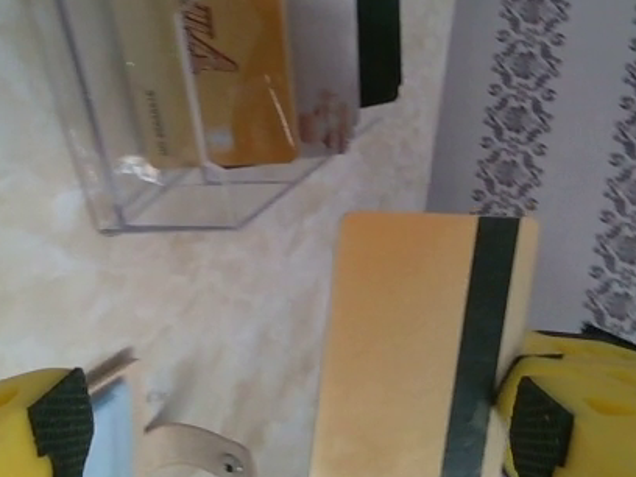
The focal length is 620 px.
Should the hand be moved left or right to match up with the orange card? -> Right.
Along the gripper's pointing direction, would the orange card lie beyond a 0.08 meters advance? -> No.
